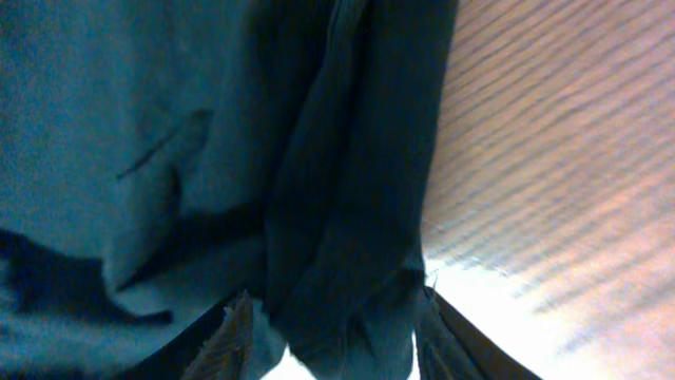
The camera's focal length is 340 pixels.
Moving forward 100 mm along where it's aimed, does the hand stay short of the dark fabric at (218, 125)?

no

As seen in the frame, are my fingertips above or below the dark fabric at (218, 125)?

below

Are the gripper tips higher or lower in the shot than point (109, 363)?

higher

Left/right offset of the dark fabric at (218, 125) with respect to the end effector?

42 mm to the left

